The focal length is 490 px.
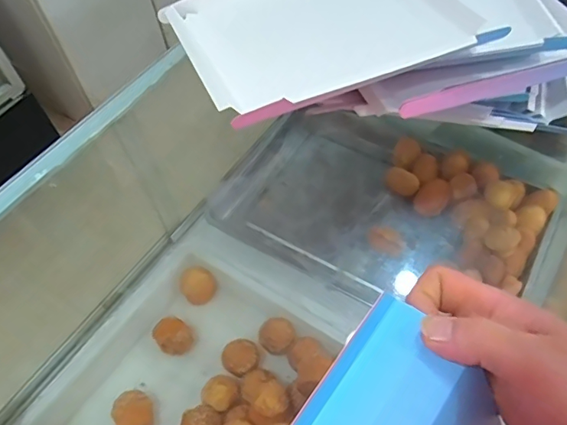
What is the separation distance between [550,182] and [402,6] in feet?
1.910

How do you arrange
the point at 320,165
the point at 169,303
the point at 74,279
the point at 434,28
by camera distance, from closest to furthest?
the point at 434,28, the point at 169,303, the point at 320,165, the point at 74,279

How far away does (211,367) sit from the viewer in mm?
836

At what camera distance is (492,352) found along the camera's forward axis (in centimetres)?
22.8

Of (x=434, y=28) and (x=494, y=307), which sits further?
(x=434, y=28)

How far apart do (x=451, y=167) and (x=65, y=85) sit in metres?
1.615

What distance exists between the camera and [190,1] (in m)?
0.644

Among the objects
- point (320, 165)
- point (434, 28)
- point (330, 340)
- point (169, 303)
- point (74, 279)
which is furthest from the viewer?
point (74, 279)

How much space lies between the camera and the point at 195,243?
934mm

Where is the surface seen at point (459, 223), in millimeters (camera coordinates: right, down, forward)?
(336, 21, 919)

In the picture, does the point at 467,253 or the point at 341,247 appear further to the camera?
the point at 341,247

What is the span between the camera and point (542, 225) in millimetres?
857

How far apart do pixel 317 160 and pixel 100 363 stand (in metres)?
0.561

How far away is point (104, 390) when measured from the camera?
807 mm

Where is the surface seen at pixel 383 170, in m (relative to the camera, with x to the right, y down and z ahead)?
(0.209, -0.087, 1.016)

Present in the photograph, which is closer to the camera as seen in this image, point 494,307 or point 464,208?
point 494,307

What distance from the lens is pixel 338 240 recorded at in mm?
953

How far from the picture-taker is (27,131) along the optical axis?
1.814 metres

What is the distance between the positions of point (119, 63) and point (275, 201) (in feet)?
4.085

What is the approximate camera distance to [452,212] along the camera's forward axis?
0.928m

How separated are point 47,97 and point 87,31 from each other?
42.3cm

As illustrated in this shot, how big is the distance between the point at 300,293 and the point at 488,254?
0.334 metres

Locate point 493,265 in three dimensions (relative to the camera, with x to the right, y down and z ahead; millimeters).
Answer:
(356, 90, 816)
